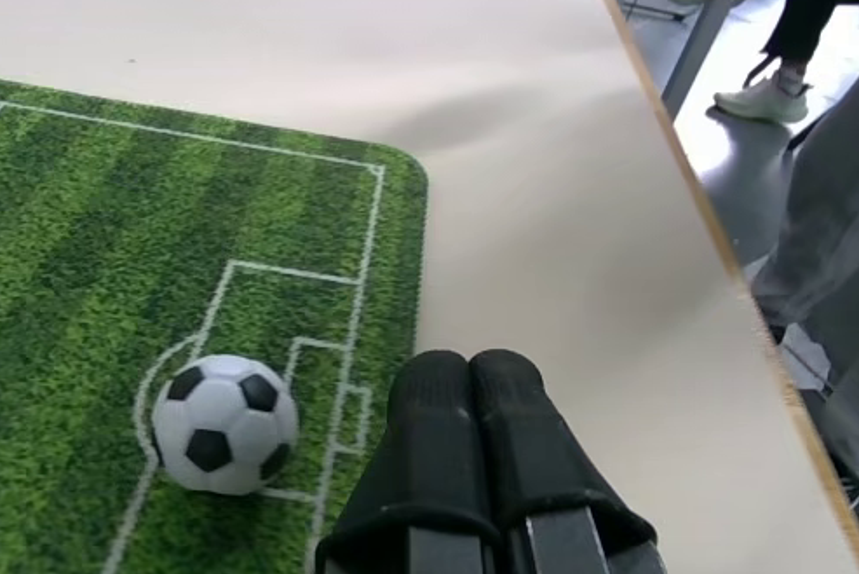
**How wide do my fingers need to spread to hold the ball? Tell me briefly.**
roughly 2.4 centimetres

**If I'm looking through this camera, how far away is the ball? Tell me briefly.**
11.0 centimetres or so.

